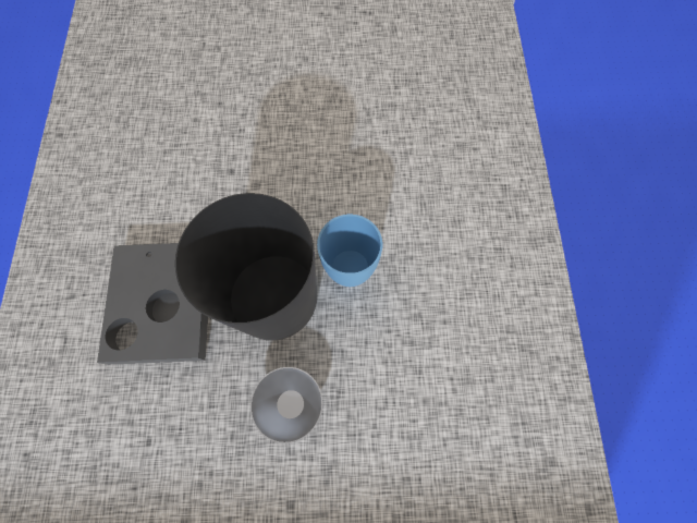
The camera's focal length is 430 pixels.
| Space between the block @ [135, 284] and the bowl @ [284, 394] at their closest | 8 centimeters |
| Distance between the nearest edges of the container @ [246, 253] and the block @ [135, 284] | 3 centimeters |
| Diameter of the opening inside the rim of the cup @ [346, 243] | 7 centimeters |
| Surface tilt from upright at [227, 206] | 3 deg |
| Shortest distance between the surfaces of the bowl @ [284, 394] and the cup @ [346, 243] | 11 centimeters |
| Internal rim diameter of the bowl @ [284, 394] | 8 centimeters |
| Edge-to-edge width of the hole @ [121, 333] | 4 centimeters |
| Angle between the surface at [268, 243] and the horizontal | 87 deg |
